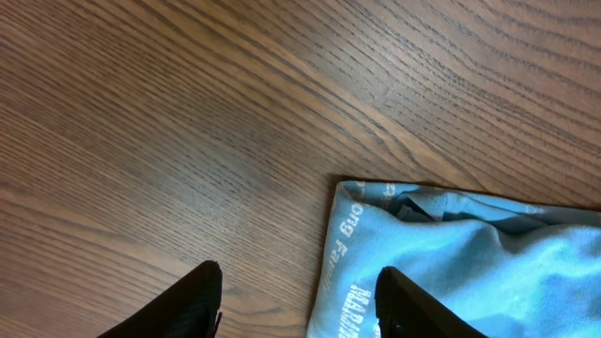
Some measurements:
Input: How far off are the gripper fingertips from the blue fabric seen at (x=500, y=253)? (in inches)
Output: 6.5
